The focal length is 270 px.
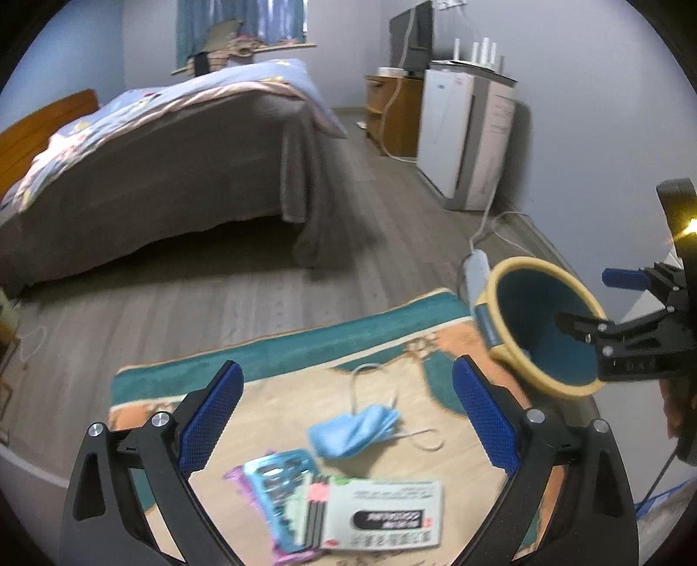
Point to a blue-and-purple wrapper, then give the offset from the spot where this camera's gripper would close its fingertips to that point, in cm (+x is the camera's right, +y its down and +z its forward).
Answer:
(279,475), offset (-6.2, 13.3, 6.1)

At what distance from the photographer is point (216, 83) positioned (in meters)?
0.462

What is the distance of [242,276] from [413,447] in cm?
64.7

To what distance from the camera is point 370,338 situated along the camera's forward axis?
1.009ft

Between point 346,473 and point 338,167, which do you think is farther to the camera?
point 338,167

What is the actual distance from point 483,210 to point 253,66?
102.2 cm

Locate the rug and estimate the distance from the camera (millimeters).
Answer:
(279, 362), 288 millimeters

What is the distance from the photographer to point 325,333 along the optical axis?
0.315m

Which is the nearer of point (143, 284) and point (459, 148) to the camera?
point (143, 284)

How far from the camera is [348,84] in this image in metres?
2.362

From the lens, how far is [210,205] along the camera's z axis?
0.621 m

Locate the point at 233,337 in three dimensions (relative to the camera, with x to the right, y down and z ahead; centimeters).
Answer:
(-27.3, 11.8, 58.4)

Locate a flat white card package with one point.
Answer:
[388,518]

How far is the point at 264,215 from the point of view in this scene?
0.668 m

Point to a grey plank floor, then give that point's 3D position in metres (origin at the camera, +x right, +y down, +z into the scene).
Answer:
[183, 305], at (-0.459, 0.050, 0.643)

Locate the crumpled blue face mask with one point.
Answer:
(353, 433)

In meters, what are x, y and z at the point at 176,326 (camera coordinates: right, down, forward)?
(-0.452, 0.102, 0.595)

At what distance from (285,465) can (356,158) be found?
1510mm

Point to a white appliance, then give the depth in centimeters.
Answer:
(462, 135), 78.4 centimeters

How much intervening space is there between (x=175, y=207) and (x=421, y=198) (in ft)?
3.020

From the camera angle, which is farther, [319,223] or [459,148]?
[459,148]

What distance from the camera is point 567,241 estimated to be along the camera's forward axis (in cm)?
67.0

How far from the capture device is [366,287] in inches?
27.71
